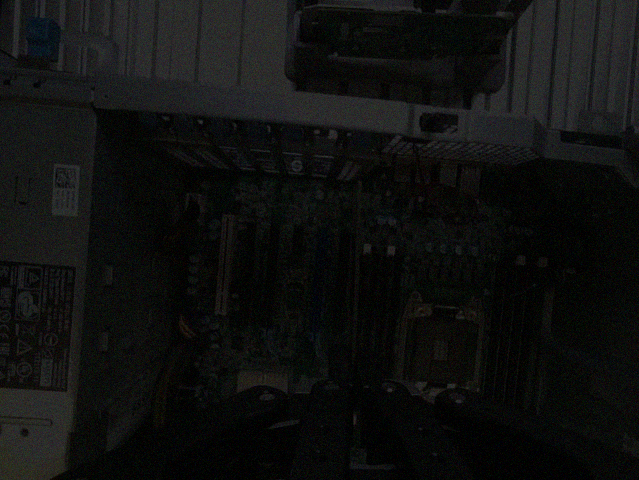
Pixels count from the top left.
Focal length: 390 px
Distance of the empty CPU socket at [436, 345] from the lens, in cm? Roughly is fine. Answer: roughly 35 centimeters
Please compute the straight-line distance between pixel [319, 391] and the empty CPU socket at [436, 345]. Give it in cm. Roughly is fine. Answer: roughly 27 centimeters
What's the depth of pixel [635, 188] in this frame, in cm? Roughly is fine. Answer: roughly 23 centimeters
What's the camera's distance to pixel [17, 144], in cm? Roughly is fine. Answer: roughly 20 centimeters
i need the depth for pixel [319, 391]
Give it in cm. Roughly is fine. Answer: roughly 11 centimeters
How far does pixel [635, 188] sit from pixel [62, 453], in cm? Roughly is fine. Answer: roughly 35 centimeters
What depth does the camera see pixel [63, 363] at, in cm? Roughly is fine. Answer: roughly 20 centimeters
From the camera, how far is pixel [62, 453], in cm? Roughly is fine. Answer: roughly 20 centimeters
